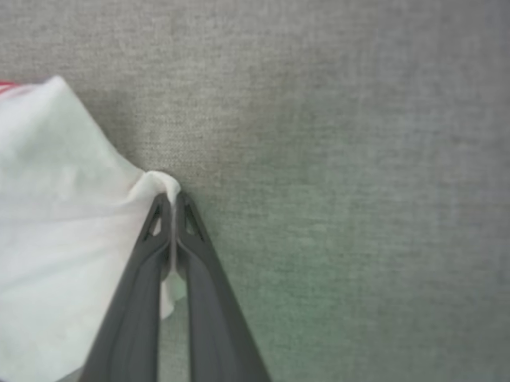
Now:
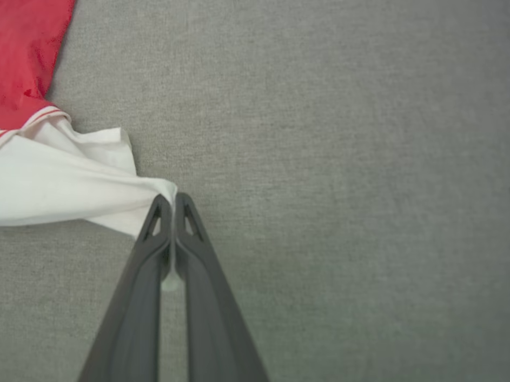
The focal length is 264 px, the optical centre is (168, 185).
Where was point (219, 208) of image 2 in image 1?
[310, 276]
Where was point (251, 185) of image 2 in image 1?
[372, 245]
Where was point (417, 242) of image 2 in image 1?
out of view
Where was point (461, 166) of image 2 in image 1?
out of view
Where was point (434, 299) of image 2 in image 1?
out of view
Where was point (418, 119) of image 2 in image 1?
out of view
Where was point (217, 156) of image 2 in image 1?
[318, 189]
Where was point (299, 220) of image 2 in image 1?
[436, 305]
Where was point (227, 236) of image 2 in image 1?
[316, 317]
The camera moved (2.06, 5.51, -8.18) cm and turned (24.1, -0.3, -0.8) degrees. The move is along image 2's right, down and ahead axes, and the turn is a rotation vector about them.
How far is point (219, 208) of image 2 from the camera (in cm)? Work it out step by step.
In image 1: (310, 276)
Lens distortion: small
Corrected for the turn = (310, 276) rotated by (-24.1, 0.3, 0.8) degrees = (352, 436)
Parallax in y = 436 - 208 = 228 px
Pixels from centre = 436 - 185 = 251 px
Depth = (focal length · move down - pixels from centre · move ahead) / parallax = (264 · 5.51 - 251 · (-8.18)) / 228 = (1454.64 - (-2053.18)) / 228 = 3507.82 / 228 = 15.4 cm
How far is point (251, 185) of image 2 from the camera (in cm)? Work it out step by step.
In image 1: (372, 245)
Lens distortion: small
Corrected for the turn = (372, 245) rotated by (-24.1, 0.3, 0.8) degrees = (418, 388)
Parallax in y = 388 - 185 = 203 px
Pixels from centre = 388 - 185 = 203 px
Depth = (focal length · move down - pixels from centre · move ahead) / parallax = (264 · 5.51 - 203 · (-8.18)) / 203 = (1454.64 - (-1660.54)) / 203 = 3115.18 / 203 = 15.3 cm
